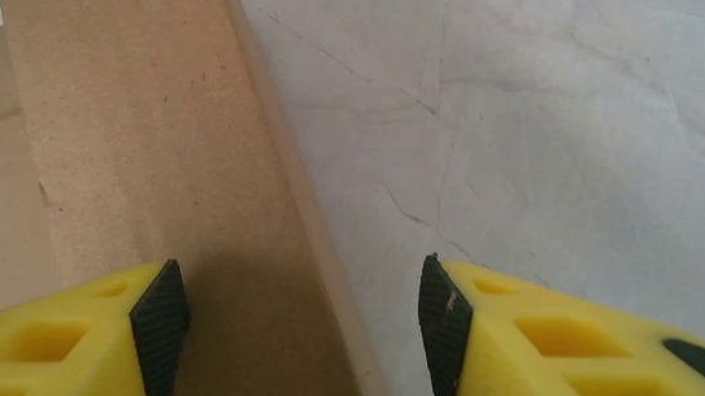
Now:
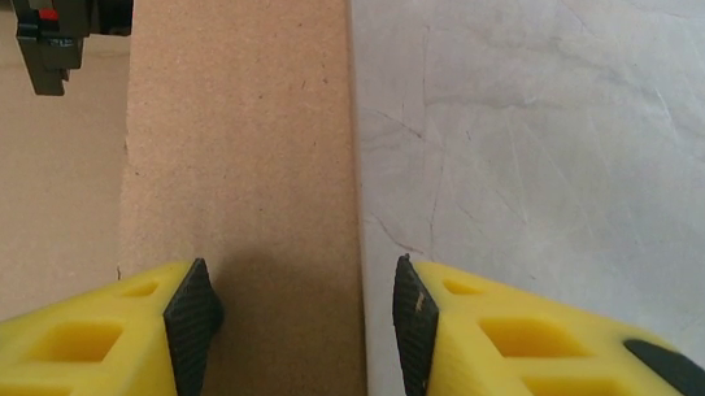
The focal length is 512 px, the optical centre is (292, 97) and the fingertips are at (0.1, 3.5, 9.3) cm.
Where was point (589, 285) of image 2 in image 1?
[585, 265]
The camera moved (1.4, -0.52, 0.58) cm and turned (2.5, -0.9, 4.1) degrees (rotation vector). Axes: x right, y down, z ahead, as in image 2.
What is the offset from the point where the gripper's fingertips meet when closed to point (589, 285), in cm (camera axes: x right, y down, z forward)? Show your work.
In image 1: (585, 265)
Lens distortion: small
Corrected for the turn = (585, 265) rotated by (-2.5, 0.9, -4.1) degrees = (613, 269)
Shift in x = 613 - 589 = 24 px
Pixels from centre = 613 - 292 = 321 px
Depth = (focal length × move right - pixels from centre × move ahead) / shift = (512 × 1.4 - 321 × 0.58) / 24 = (716.8 - 186.18) / 24 = 530.62 / 24 = 22.1 cm
Right of the camera ≈ 13.0 cm
Down from the camera ≈ 8.2 cm
Offset = (right, down, depth) - fingertips = (13.0, 8.2, 22.1) - (0.1, 3.5, 9.3) = (12.9, 4.7, 12.8) cm
Between the fingers? no
